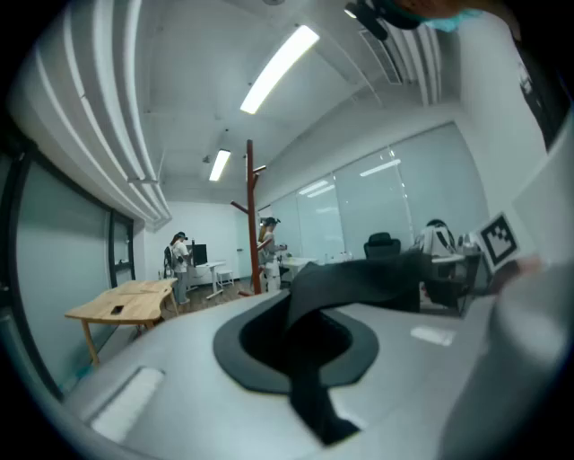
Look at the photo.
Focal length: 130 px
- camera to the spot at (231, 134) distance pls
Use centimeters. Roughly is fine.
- The depth is 250 cm.
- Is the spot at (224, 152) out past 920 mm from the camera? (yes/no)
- Yes
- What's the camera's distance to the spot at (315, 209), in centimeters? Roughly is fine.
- Close to 298 cm.
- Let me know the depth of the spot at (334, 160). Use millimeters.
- Estimated at 2563 mm.
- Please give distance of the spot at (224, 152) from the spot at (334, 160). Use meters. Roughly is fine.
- Roughly 2.20 m.
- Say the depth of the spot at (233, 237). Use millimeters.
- About 4419 mm from the camera.
